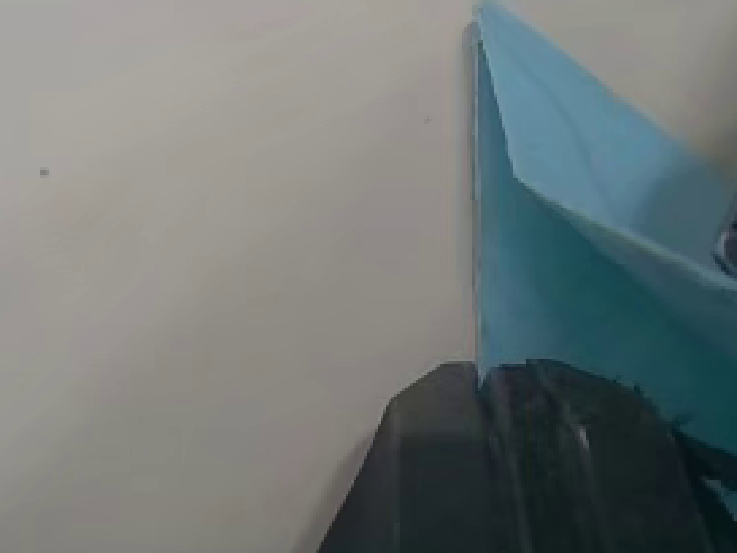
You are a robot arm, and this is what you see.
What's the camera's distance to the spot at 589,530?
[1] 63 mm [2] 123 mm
1
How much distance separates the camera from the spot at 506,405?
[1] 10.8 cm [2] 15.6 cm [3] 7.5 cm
3
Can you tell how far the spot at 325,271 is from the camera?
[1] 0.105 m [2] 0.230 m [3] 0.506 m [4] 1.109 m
1
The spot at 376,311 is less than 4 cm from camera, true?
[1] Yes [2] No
2
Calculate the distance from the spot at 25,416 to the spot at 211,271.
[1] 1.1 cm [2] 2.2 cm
2
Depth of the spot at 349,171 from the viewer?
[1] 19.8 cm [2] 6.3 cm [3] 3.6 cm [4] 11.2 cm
4
